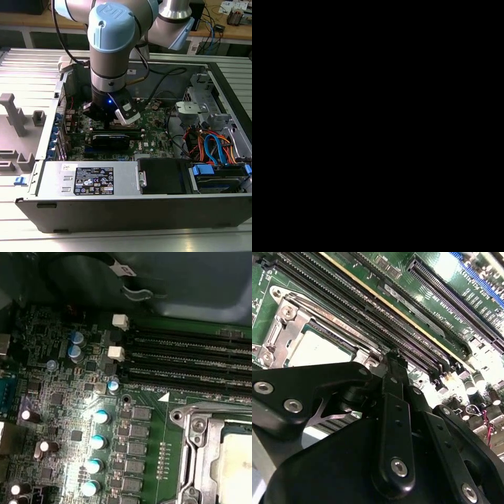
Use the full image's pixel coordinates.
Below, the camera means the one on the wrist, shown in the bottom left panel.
Prompt: From this vantage point, how far off is the cpu cover located at column 211, row 464? (Unit: centimetres) Tell me briefly.
Response: Maybe 16.1 centimeters.

Prompt: Judging from the image, how far is point column 7, row 424 from the cpu cover located at column 211, row 464? (Unit: centimetres) Answer in a sentence.
Response: I get 11.4 centimeters.

Prompt: So is point column 75, row 482 further from the camera than 7.3 centimeters, would you say?
Response: yes

Prompt: What distance is there between point column 195, row 282 and point column 106, row 426? (Unit: centimetres) Tell me briefly.
Response: Approximately 9.7 centimeters.

Prompt: Does point column 7, row 424 appear closer to the camera than point column 83, row 373 in this picture?
Response: yes

Prompt: Give me the range from the camera to point column 106, row 426. (Unit: centimetres) Answer in a sentence.
Response: I'd estimate 17.9 centimeters.

Prompt: Camera-to-point column 58, row 456 range? (Unit: centimetres) Tell me briefly.
Response: 17.8 centimeters.

